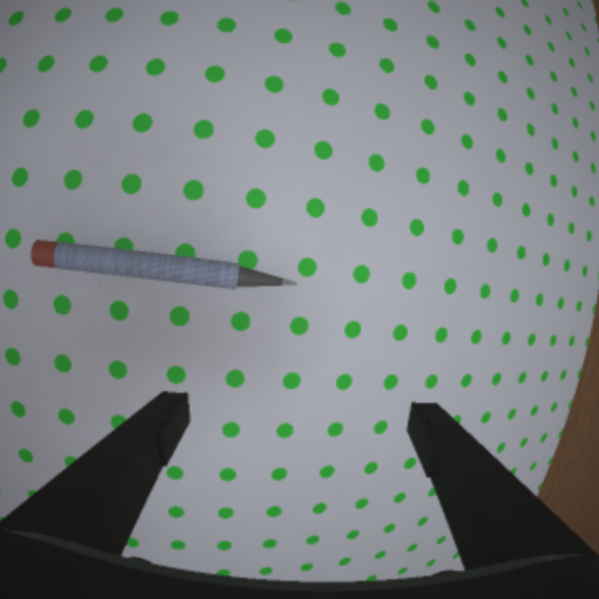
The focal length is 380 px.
For the TCP to aim directly at the marker, the required in-plane correction is 0.07 metres left and 0.04 metres up.
Between the surface at <558, 363> and the surface at <115, 99>, the closer to the fingers is the surface at <115, 99>.
Moving straight along its axis, the tool tip reaches the level of the marker after 0.07 metres.
